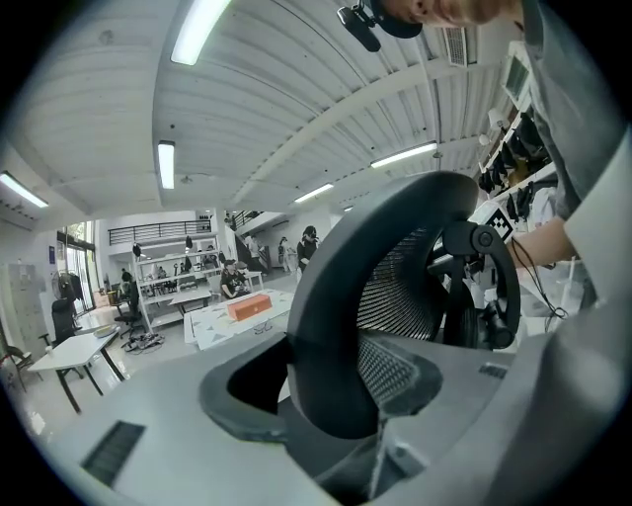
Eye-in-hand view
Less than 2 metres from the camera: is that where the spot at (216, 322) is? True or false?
true
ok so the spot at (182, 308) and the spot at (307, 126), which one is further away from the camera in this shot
the spot at (182, 308)
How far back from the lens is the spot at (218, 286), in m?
about 2.64 metres
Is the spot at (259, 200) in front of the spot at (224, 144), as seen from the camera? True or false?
false
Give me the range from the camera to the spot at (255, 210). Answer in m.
about 4.28 metres
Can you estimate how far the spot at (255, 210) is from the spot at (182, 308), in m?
about 3.28 metres
